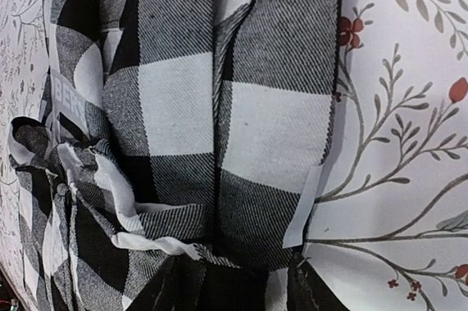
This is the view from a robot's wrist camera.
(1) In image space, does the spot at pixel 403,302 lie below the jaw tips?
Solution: Yes.
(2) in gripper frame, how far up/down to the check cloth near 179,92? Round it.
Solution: Up: 5 cm.
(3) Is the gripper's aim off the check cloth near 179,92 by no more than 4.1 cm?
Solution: No.
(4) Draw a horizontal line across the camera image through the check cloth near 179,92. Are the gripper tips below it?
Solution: Yes.
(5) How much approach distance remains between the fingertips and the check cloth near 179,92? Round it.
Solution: 4 cm.
